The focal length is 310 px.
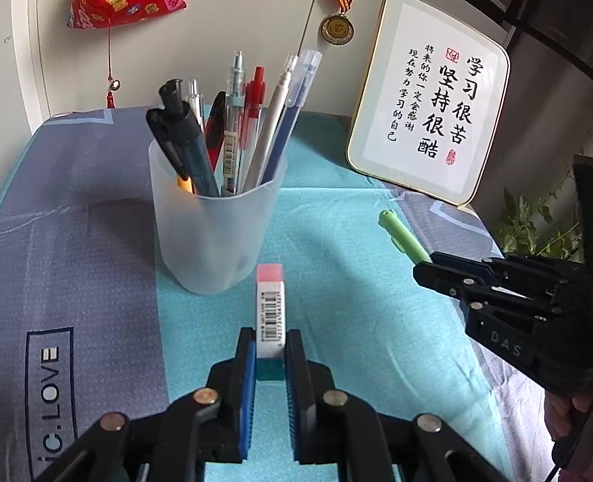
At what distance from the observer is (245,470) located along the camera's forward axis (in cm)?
13.6

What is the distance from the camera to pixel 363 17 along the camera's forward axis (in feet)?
1.590

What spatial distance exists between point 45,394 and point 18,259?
0.382ft

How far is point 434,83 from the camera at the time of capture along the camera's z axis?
0.306 m

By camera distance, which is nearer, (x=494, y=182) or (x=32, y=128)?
(x=32, y=128)

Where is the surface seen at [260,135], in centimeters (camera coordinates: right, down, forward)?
(-2.0, -6.0, 16.5)

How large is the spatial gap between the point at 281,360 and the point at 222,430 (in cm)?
4.5

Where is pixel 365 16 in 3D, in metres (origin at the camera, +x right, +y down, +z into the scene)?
(0.148, -0.457, 0.482)

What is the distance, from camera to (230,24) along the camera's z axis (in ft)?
1.477

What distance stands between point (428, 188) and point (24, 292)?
0.435 m

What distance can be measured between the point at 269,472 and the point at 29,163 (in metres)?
0.371

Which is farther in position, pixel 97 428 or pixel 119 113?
pixel 119 113

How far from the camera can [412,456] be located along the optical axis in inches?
2.36

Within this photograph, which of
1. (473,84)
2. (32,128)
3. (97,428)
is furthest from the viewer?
(32,128)

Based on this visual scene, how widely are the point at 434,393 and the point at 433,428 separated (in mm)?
168

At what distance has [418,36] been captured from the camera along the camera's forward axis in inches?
11.07

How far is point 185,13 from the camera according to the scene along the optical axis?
0.405 m

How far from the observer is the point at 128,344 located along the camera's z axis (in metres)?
0.165

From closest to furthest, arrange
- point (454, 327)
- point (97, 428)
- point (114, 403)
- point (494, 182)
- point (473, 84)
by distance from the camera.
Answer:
point (97, 428) < point (114, 403) < point (454, 327) < point (473, 84) < point (494, 182)

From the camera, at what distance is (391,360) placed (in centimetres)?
20.9

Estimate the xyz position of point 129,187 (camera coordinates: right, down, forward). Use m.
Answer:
(-0.152, -0.052, 0.247)

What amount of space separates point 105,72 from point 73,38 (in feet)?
0.355

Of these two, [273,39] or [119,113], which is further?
[273,39]
